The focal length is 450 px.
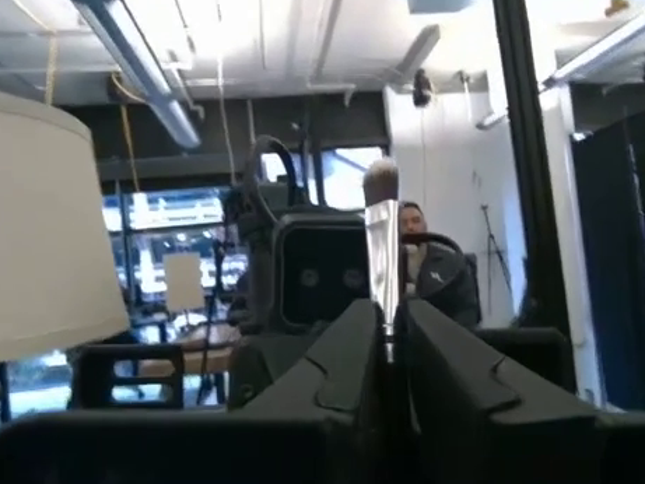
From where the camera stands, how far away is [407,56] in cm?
397.2

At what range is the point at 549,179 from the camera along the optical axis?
59.3cm

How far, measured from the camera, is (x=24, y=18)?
130.26 inches

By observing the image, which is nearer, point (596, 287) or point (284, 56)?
point (596, 287)

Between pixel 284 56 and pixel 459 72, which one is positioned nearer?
pixel 284 56

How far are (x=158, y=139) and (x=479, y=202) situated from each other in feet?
9.992

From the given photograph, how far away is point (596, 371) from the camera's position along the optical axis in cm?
273.8

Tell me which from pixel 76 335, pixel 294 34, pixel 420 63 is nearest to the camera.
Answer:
pixel 76 335

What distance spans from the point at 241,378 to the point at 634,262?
2.723 meters

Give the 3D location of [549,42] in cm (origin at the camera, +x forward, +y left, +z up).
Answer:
(351.4, -182.4, 160.5)

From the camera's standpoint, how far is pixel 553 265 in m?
0.584

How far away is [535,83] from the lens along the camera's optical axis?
1.926 feet

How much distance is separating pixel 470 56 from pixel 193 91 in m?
2.568

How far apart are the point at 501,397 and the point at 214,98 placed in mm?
4710

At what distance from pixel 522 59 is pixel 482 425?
0.638 metres

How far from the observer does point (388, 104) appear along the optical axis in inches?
170.73

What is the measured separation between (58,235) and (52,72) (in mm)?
4262

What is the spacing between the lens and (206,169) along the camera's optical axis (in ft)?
14.048

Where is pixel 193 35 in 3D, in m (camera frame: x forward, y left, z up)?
(3.529, 0.980, 1.582)

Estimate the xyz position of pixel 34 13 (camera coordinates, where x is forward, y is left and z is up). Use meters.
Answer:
(3.259, 1.998, 1.592)

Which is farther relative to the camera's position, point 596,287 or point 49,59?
point 49,59

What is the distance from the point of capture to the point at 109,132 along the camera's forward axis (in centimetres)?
431.8

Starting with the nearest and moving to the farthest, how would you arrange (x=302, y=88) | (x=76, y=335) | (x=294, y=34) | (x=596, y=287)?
1. (x=76, y=335)
2. (x=596, y=287)
3. (x=294, y=34)
4. (x=302, y=88)
